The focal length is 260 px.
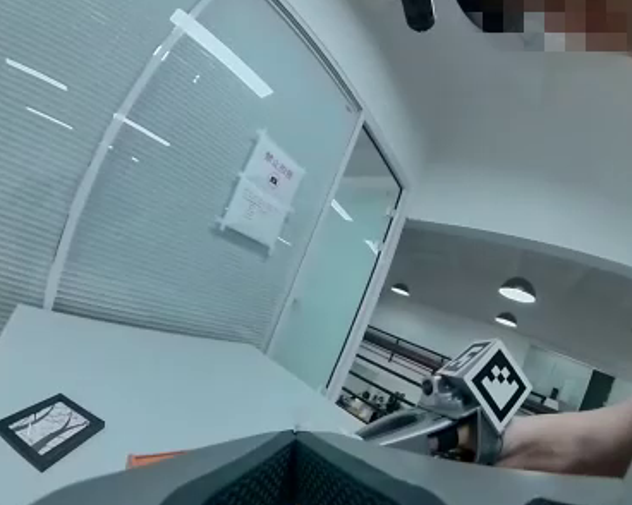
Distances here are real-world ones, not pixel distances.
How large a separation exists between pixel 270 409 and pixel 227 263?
0.693 metres

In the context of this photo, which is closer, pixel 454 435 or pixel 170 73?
pixel 454 435

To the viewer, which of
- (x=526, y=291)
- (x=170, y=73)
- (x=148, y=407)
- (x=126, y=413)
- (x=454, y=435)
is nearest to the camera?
(x=454, y=435)

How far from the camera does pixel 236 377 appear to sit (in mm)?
784

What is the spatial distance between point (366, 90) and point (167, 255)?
5.369 feet

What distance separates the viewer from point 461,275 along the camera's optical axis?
5.177 m

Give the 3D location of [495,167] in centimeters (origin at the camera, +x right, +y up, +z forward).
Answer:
(163.0, 82.0, 213.5)

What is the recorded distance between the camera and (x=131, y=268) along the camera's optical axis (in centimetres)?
82.4

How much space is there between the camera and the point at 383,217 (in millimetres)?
2274

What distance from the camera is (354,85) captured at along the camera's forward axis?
1579mm

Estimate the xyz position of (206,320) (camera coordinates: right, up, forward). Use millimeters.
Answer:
(-500, -302, 1092)

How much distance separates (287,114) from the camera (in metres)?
1.253

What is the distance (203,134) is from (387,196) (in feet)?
5.471

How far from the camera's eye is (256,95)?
3.640ft

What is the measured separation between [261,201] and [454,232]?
1.839 meters

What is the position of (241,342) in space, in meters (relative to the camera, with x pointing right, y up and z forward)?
(-0.392, -0.468, 1.262)

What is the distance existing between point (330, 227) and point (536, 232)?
5.358 feet

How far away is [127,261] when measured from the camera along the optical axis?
81.4cm

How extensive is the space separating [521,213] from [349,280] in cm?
153.8

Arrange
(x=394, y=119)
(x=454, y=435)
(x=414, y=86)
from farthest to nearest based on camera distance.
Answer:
(x=414, y=86) > (x=394, y=119) > (x=454, y=435)

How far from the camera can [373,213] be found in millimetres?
2141

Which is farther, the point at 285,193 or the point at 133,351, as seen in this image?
the point at 285,193

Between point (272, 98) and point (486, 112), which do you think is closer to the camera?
point (272, 98)
